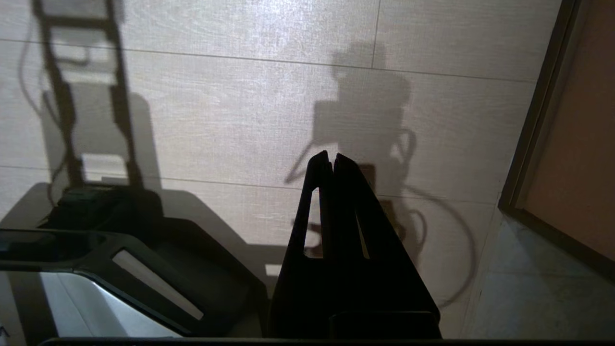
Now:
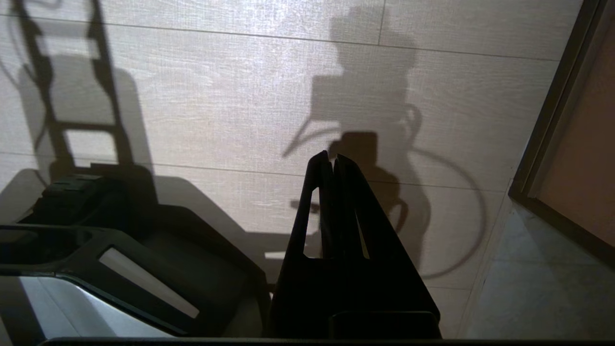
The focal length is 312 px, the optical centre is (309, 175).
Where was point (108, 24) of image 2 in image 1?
[127, 49]
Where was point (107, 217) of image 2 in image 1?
[116, 227]
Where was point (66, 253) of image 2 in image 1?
[80, 254]
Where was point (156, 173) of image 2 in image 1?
[163, 186]
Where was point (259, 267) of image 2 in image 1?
[259, 280]
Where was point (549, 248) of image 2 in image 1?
[541, 260]
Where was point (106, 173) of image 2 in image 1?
[116, 185]
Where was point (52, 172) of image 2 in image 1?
[63, 186]
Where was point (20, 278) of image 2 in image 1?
[40, 274]
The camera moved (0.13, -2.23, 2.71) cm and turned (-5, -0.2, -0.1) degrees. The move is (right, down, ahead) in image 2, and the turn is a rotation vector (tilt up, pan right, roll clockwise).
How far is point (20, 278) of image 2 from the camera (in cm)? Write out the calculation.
Same point in image 1: (40, 274)
Lens distortion: small
With the camera's turn undone = (40, 274) rotated by (5, 0.2, 0.1) degrees = (48, 244)
Parallax in y = 244 - 278 = -34 px
Pixels from centre = 244 - 175 = 69 px
Depth = (focal length × move down - pixels from centre × move ahead) / parallax = (312 × (-2.23) - 69 × 2.71) / (-34) = (-695.76 - 186.99) / (-34) = -882.75 / (-34) = 26.0 cm
